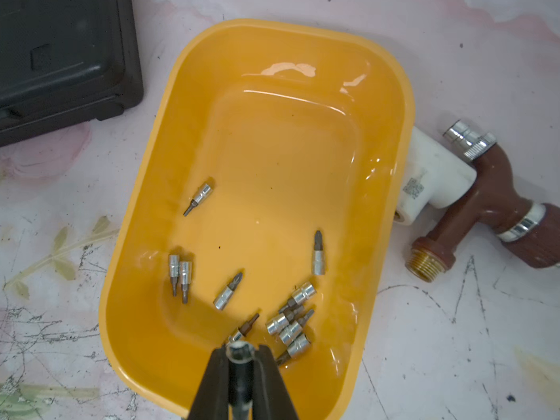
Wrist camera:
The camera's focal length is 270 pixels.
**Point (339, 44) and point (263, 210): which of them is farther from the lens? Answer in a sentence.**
Of point (339, 44) and point (263, 210), the one sitting further away is point (263, 210).

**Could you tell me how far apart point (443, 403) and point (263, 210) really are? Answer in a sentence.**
Point (443, 403) and point (263, 210) are 18.8 cm apart.

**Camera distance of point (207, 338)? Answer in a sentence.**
The distance from the camera to point (207, 338) is 21.7 cm.

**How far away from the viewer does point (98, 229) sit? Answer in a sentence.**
The range from the camera to point (98, 229) is 23.1 cm.

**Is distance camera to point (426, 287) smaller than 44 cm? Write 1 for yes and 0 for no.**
1

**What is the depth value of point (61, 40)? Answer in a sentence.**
The depth of point (61, 40) is 18.5 cm.

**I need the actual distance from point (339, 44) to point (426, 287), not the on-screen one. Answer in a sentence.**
The actual distance between point (339, 44) and point (426, 287) is close to 18.0 cm.

